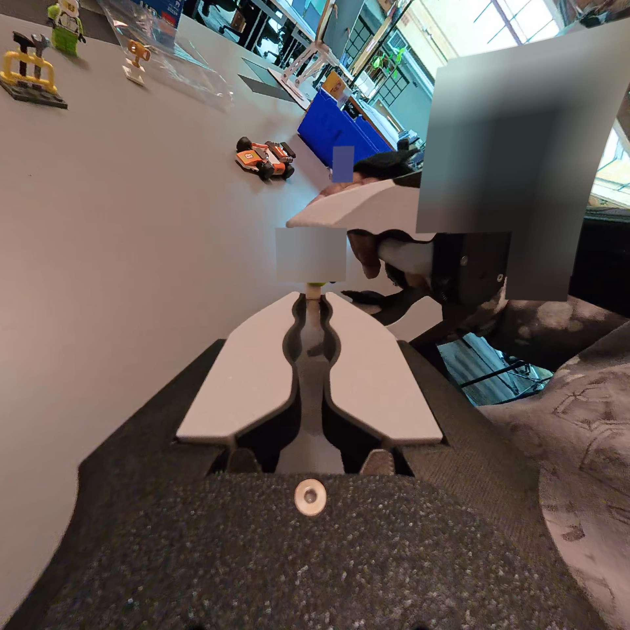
1. Need depth of the spot at pixel column 258, row 2 from the camera.
[1] 43.3 inches [2] 196.9 inches [3] 20.3 inches [4] 92.4 inches
[4]
2. Is it the case that the spot at pixel column 537, row 9 lies farther from the camera than the spot at pixel column 237, row 252?
[1] Yes [2] No
[1]
3. which one is more distant the spot at pixel column 237, row 578 or the spot at pixel column 195, row 186
[1] the spot at pixel column 195, row 186 [2] the spot at pixel column 237, row 578
[1]
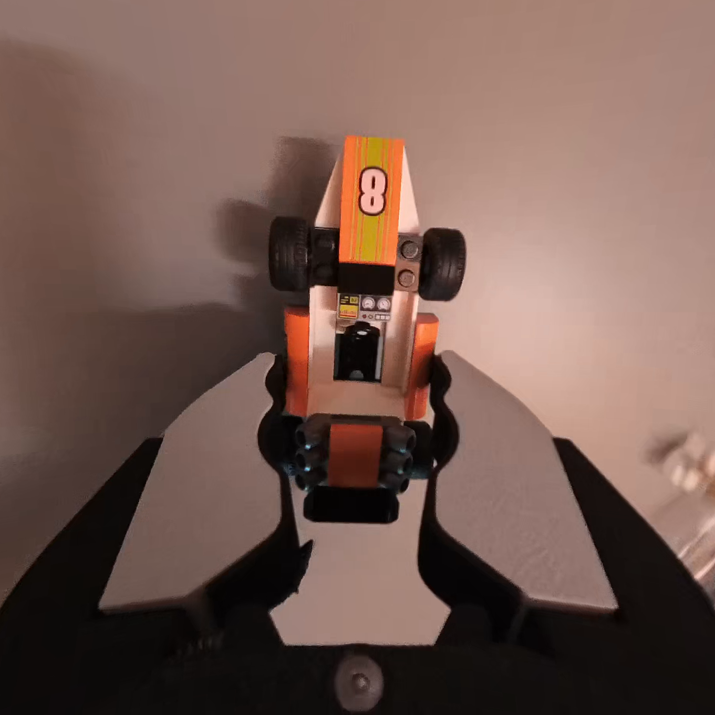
4. Need depth of the spot at pixel column 691, row 156 from the camera.
[1] 6.7 inches [2] 10.5 inches
[1]
5. which one is more distant the spot at pixel column 570, row 547 or the spot at pixel column 546, row 215
[1] the spot at pixel column 570, row 547 [2] the spot at pixel column 546, row 215
[2]
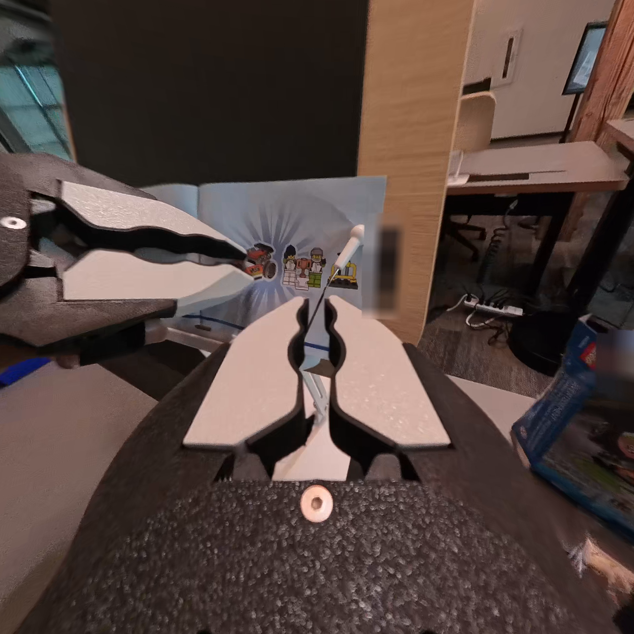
6. Need depth of the spot at pixel column 348, row 377 from the camera.
[1] 3.2 inches [2] 4.9 inches
[1]
7. which one is more distant the spot at pixel column 445, row 415 or the spot at pixel column 396, row 161
[1] the spot at pixel column 396, row 161 [2] the spot at pixel column 445, row 415
[1]
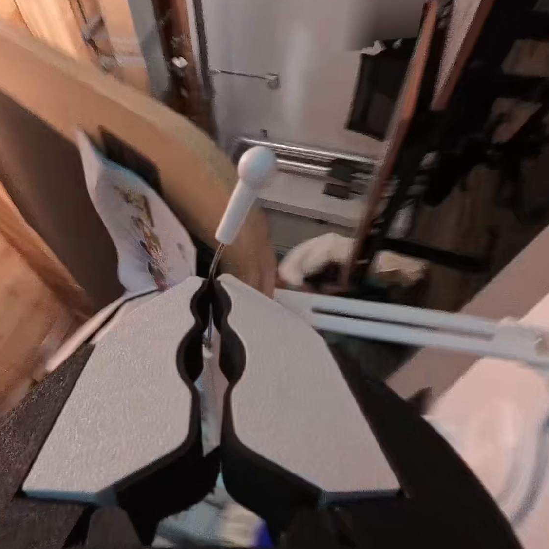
8. Need depth of the spot at pixel column 269, row 5 from the camera.
[1] 76.9 inches [2] 165.3 inches [3] 16.6 inches [4] 35.8 inches
[2]
9. which one is more distant the spot at pixel column 501, row 194 or the spot at pixel column 139, row 472
[1] the spot at pixel column 501, row 194 [2] the spot at pixel column 139, row 472
[1]
